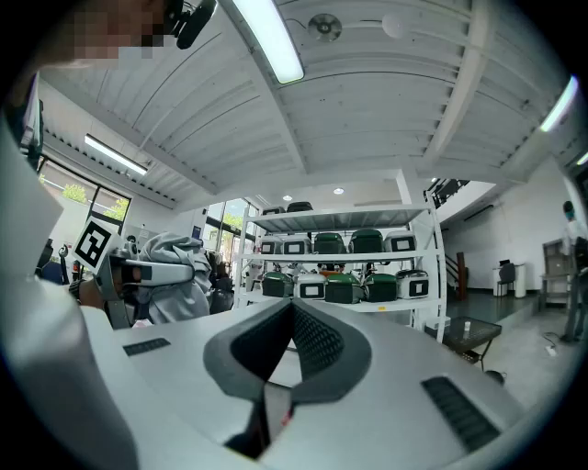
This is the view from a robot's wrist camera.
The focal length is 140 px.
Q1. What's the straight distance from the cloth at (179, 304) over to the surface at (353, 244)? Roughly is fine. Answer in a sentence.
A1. That's roughly 126 cm.

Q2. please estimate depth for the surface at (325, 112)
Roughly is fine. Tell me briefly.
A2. About 119 cm.

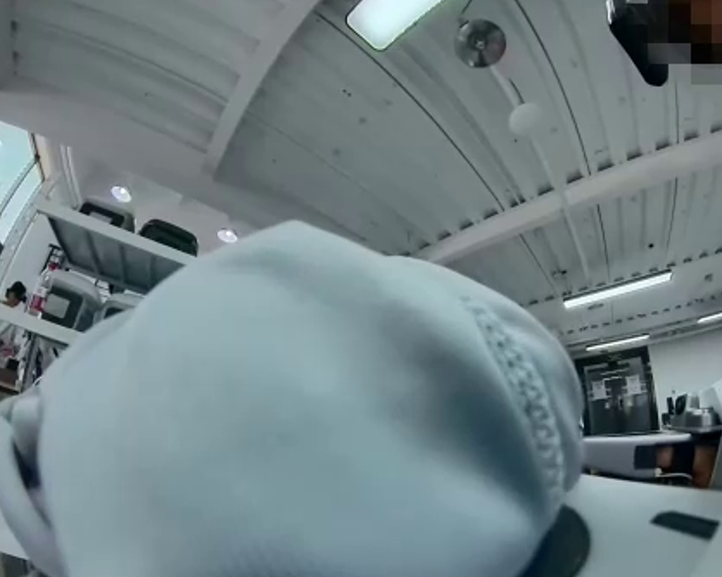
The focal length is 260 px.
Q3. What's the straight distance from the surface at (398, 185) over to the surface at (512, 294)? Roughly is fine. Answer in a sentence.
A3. That's roughly 223 cm.

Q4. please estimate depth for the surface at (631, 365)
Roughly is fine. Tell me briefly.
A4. About 355 cm.

